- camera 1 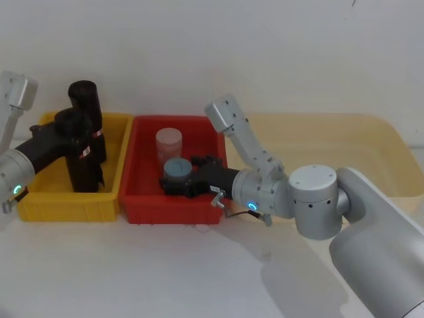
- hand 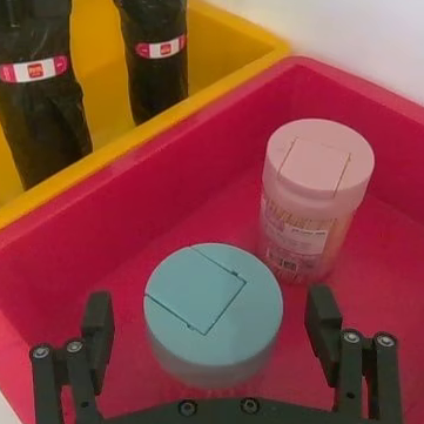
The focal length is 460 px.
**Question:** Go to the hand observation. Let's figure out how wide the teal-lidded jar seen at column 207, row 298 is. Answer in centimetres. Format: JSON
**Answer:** {"result_cm": 4.7}

